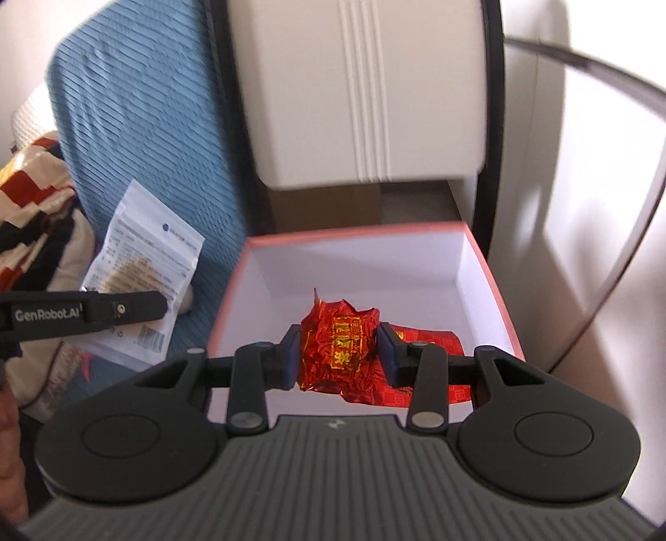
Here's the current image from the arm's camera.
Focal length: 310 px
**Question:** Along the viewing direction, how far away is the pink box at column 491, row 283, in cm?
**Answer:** About 30.6 cm

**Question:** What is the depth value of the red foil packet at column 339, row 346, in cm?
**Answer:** About 12.7 cm

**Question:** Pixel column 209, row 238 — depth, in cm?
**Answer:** About 45.7 cm

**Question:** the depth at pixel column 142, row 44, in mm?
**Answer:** About 274 mm

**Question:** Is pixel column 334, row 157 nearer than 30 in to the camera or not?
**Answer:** Yes

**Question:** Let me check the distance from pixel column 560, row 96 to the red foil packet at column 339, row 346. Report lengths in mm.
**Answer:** About 462 mm

